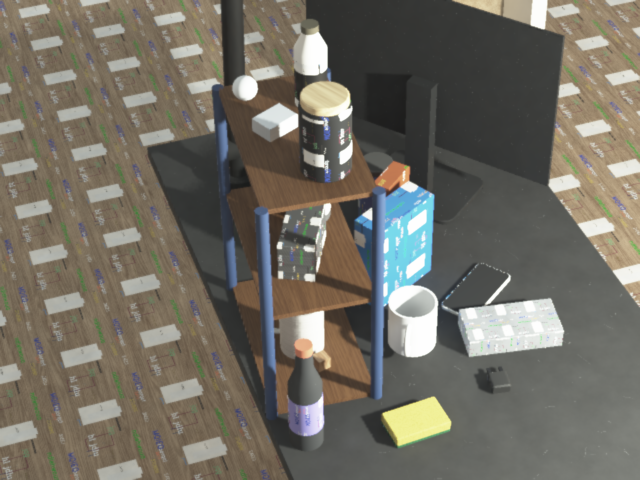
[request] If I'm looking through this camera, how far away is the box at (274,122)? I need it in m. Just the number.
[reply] 2.53
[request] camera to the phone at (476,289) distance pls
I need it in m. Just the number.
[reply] 2.94
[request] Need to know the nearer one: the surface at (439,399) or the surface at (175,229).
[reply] surface at (439,399)
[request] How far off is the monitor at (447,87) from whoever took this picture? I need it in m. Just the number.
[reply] 2.99
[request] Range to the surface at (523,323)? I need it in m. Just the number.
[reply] 2.82
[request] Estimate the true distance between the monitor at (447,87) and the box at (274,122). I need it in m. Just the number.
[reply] 0.57
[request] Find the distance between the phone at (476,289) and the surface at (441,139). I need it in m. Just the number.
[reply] 0.33
